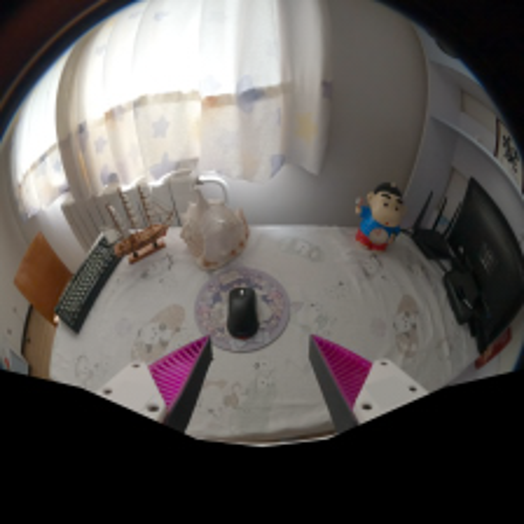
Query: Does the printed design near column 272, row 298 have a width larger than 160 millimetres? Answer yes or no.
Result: yes
